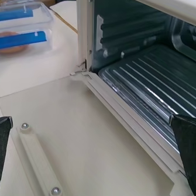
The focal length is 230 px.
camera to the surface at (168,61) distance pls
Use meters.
Around 0.382 m.

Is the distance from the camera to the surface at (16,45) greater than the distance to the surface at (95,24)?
Yes.

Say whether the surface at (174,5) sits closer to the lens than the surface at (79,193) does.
Yes.

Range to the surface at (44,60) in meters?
Around 0.463 m.

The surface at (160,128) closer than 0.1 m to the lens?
No.

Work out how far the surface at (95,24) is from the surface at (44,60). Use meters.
Around 0.173 m.

